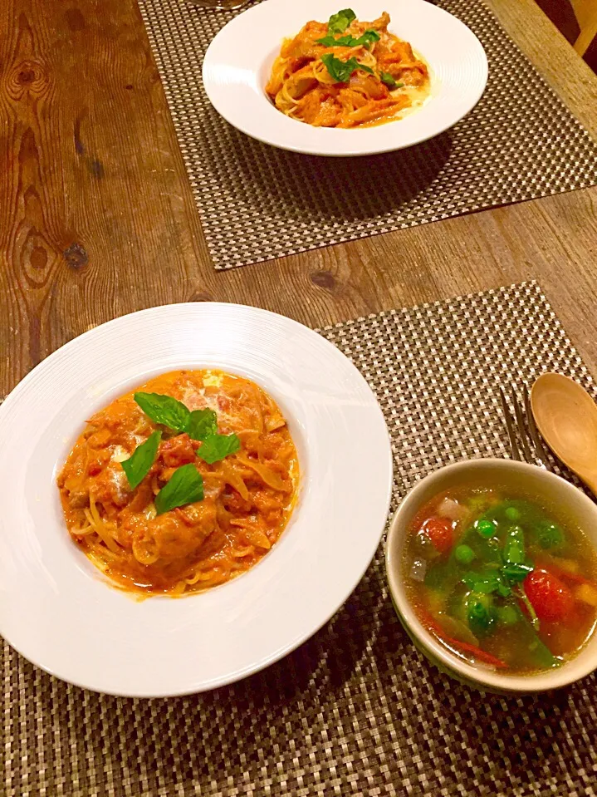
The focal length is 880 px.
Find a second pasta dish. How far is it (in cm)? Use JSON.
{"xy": [181, 482], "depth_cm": 53.1}
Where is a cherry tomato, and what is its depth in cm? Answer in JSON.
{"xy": [548, 596], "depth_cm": 48.5}
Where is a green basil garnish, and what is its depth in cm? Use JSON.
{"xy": [349, 40], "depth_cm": 82.5}
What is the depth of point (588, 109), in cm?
84.3
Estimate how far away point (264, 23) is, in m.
0.882
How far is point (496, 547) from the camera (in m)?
0.510
